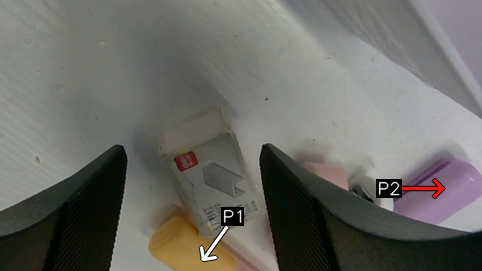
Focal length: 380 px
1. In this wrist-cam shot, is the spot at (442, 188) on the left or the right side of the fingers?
right
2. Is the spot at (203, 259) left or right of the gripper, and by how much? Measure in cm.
right by 0.5
